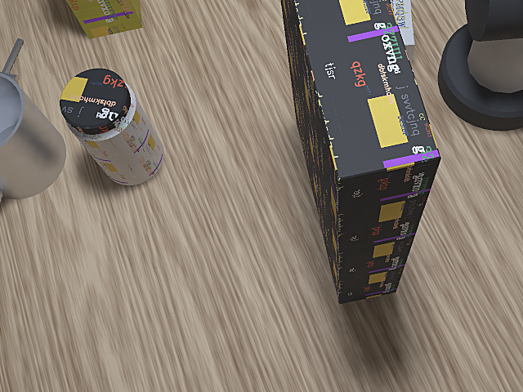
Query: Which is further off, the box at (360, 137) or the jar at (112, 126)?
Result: the jar
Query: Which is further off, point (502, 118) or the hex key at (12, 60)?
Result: the hex key at (12, 60)
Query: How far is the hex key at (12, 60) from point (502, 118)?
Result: about 52.5 cm
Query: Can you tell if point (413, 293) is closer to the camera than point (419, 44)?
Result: yes
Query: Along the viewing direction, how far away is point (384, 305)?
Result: about 59.3 cm
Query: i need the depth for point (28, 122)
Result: about 60.4 cm
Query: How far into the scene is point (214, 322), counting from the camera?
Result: about 60.5 cm
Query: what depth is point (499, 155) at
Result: about 63.5 cm
